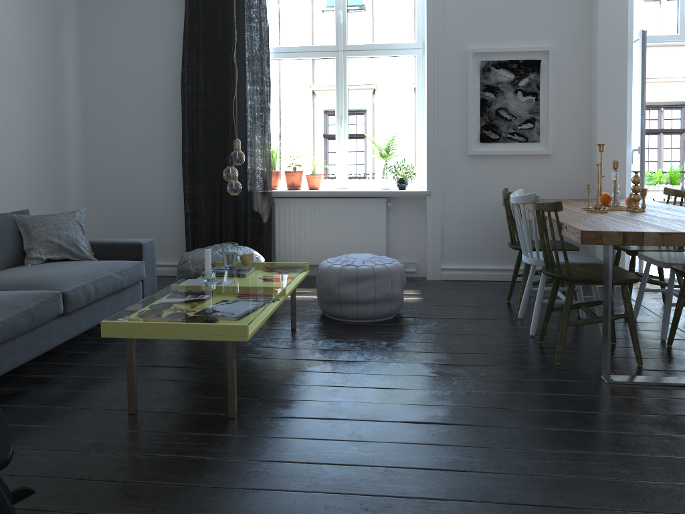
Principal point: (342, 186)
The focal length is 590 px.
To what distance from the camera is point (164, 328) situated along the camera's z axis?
231 cm

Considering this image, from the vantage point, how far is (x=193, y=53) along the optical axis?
5099 mm

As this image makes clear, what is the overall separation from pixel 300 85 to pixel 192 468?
4.13 meters

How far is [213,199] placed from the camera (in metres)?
5.14

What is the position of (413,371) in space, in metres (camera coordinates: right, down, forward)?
(0.35, 0.90, 2.88)

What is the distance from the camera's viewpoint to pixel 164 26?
5265 mm

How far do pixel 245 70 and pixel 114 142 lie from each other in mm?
1411

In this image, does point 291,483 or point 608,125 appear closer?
point 291,483

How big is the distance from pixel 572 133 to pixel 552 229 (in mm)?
2198

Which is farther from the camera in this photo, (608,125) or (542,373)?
(608,125)

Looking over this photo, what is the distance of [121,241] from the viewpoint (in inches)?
161

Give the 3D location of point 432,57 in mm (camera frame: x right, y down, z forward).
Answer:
(761, -1095, 4985)

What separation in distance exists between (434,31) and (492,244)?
1.88 m

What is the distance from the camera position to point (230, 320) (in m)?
9.01

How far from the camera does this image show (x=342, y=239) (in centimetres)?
519

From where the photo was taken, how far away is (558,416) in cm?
236

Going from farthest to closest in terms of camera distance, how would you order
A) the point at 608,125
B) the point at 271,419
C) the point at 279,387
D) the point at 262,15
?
the point at 262,15 > the point at 608,125 > the point at 279,387 > the point at 271,419

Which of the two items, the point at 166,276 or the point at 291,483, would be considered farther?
the point at 166,276

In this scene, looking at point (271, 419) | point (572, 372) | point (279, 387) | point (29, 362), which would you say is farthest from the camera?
point (29, 362)

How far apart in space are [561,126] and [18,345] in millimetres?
4168

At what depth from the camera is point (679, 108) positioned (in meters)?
12.7

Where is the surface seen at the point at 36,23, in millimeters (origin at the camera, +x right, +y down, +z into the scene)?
(-2457, -1313, 4729)

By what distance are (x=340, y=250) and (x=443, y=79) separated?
1724 mm
